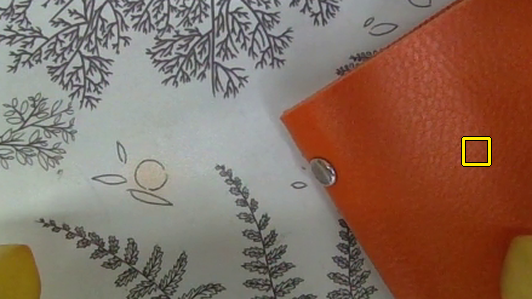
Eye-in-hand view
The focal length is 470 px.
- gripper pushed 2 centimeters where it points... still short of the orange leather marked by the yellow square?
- No.
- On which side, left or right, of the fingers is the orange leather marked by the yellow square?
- Right for the orange leather marked by the yellow square.
